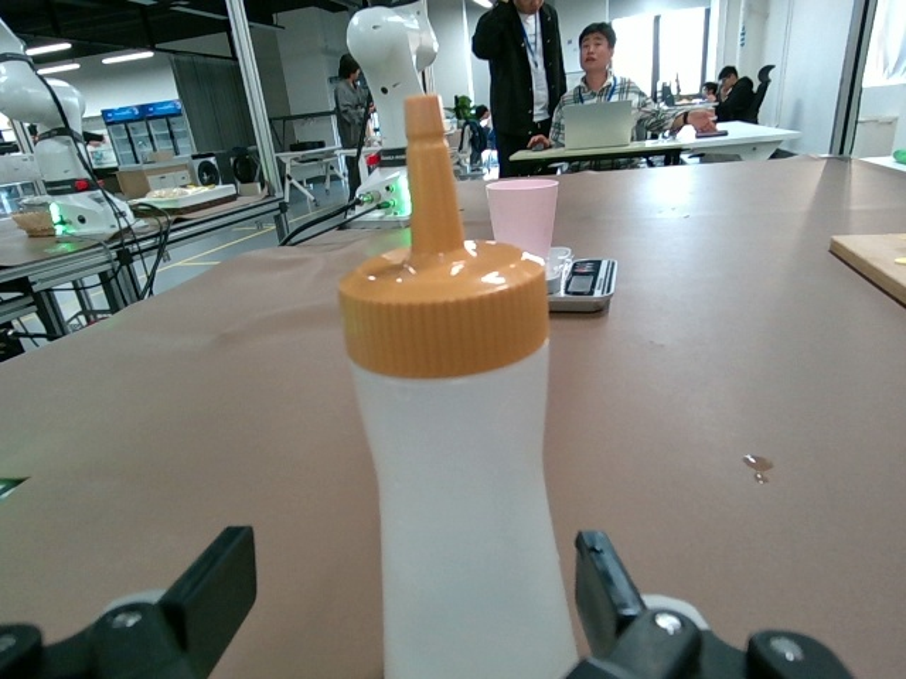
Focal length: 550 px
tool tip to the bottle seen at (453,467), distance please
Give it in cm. 4.5 cm
